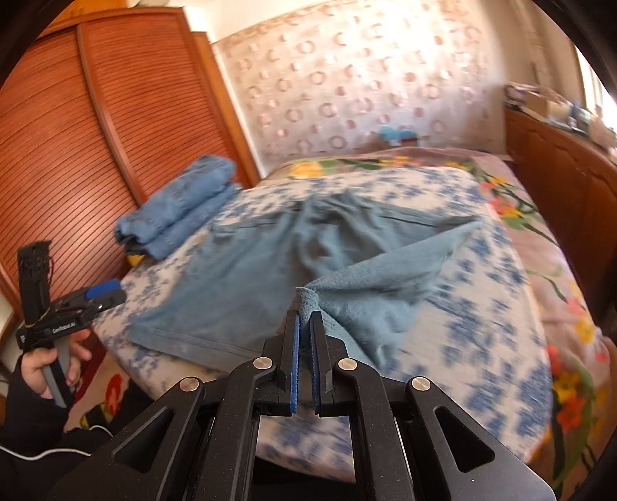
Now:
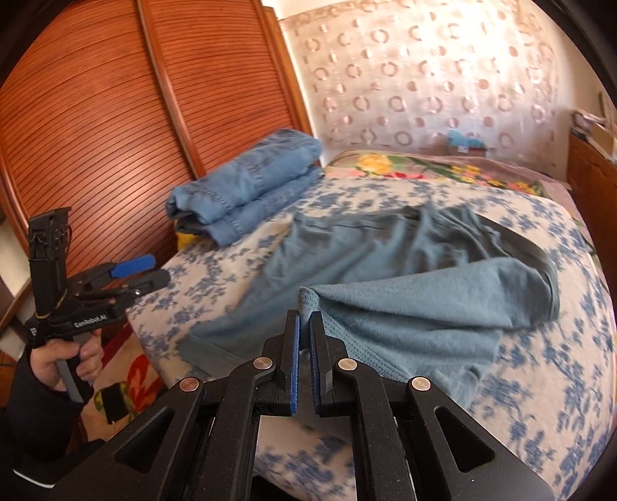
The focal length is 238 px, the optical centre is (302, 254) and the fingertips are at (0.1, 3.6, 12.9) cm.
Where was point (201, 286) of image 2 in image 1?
[145, 292]
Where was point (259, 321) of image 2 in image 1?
[181, 306]
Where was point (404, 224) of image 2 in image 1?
[289, 216]
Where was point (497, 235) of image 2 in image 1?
[376, 208]
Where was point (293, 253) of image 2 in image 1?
[206, 254]
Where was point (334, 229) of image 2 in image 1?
[237, 231]
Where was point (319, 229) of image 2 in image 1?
[226, 233]
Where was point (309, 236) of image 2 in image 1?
[219, 239]
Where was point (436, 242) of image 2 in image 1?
[315, 224]
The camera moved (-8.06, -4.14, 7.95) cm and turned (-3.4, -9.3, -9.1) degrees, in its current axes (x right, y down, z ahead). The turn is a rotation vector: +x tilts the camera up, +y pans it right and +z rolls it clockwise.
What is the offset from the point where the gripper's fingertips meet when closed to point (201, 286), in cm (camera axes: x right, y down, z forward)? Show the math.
Same point in image 1: (145, 292)
Lens distortion: significant, but it mostly cancels in the depth
With the camera's turn undone = (145, 292) rotated by (3.4, 9.3, 9.1) degrees = (193, 255)
Shift in y = 255 - 286 = -31 px
Pixels from centre = 255 - 254 = 1 px
Depth = (focal length × move down - pixels from centre × move ahead) / shift = (238 × (-4.14) - 1 × 7.95) / (-31) = (-985.32 - 7.95) / (-31) = -993.27 / (-31) = 32.0 cm
Right of the camera ≈ -14.5 cm
Down from the camera ≈ 4.6 cm
From the fingertips = (right, down, depth) - fingertips = (-14.5, 4.6, 32.0) - (0.1, 3.6, 12.9) = (-14.6, 1.0, 19.1) cm
Between the fingers? no
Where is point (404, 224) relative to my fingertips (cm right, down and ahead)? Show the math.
Same point in image 1: (289, 216)
Lens distortion: too large to triangulate
Depth by eye ≈ 28.1 cm
Right of the camera ≈ 13.0 cm
Down from the camera ≈ -3.8 cm
From the fingertips = (right, down, depth) - fingertips = (13.0, -3.8, 28.1) - (0.1, 3.6, 12.9) = (12.9, -7.4, 15.2) cm
Between the fingers? no
